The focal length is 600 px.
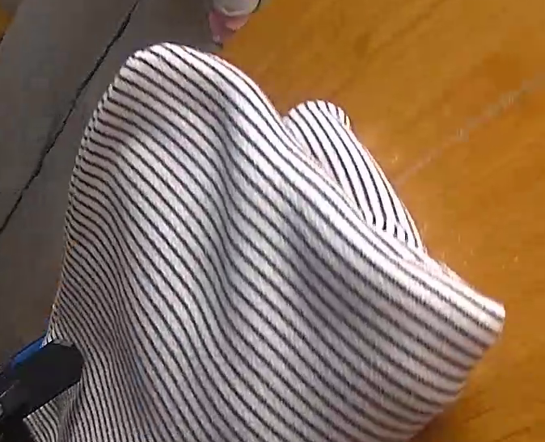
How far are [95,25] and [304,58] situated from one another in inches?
48.24

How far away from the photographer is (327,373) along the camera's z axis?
139mm

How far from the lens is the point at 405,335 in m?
0.129

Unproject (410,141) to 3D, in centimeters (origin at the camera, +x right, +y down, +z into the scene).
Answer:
(5.7, -3.4, 24.7)

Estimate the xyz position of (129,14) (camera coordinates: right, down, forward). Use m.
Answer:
(-0.342, -0.504, 1.368)

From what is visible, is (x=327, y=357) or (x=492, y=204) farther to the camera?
(x=492, y=204)

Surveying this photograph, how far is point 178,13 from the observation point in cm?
99.6

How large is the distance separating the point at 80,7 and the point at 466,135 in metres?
1.390

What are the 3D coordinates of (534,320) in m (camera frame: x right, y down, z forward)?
(0.077, 0.028, 0.165)

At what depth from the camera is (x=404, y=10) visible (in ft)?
0.964

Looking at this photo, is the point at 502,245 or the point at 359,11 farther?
the point at 359,11

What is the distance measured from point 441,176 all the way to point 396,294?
0.106 metres

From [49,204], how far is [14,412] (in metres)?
1.207

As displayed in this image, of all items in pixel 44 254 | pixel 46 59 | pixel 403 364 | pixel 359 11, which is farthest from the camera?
pixel 46 59

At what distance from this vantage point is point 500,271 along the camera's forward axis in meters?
0.182

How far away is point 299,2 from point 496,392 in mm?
320

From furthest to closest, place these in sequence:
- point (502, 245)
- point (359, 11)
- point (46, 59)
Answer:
point (46, 59) → point (359, 11) → point (502, 245)

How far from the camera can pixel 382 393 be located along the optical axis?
13.5cm

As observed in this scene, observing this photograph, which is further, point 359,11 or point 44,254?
point 44,254

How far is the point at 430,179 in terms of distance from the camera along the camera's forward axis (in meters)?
0.227

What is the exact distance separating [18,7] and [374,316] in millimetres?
1732

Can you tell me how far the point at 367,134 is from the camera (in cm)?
27.4

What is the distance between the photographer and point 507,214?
0.621 ft
